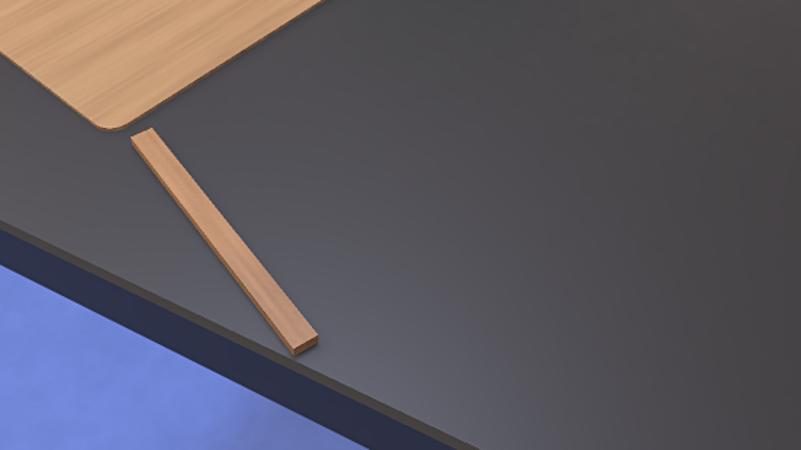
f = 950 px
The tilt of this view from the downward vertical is 41 deg.
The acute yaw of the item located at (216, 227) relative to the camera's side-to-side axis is 53 deg.
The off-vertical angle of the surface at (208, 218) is 90 deg.
